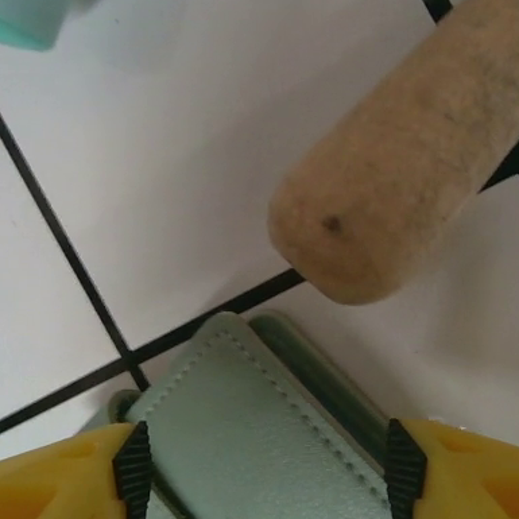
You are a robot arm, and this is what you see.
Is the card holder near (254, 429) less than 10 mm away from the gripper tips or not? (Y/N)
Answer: N.
